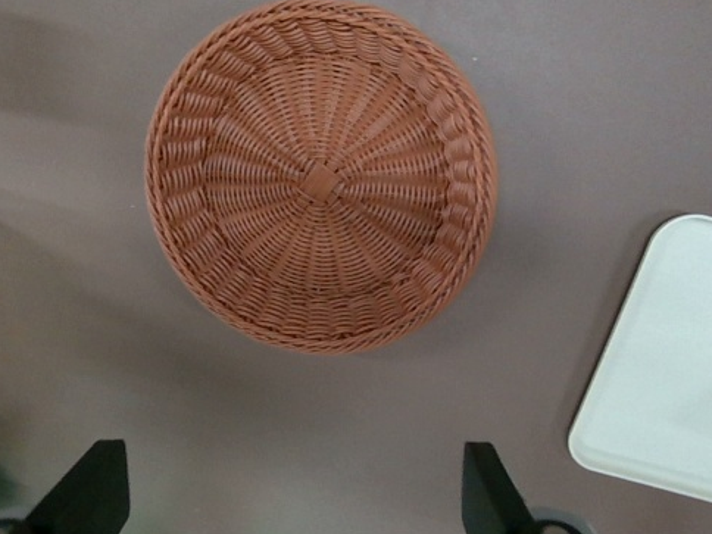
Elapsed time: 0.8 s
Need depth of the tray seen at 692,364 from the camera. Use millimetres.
534
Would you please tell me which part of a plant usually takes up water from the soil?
The roots usually take up water from the soil.
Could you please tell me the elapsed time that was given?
0.8 s
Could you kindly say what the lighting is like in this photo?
Soft, with faint shadows
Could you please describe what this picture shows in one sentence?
A round woven basket and part of a pale, rimmed tray rest on a plain grey-brown surface, with two dark gripper fingers at the bottom edge.
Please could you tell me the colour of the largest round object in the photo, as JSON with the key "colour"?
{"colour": "reddish-brown"}
